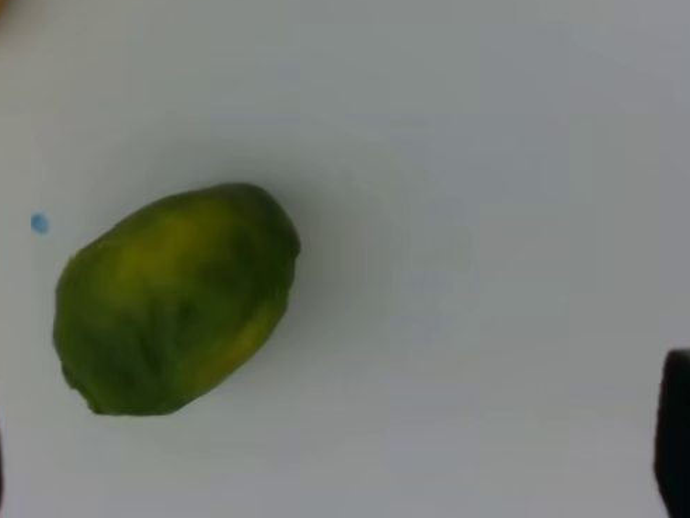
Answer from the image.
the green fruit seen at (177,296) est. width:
6 centimetres
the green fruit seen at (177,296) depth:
25 centimetres
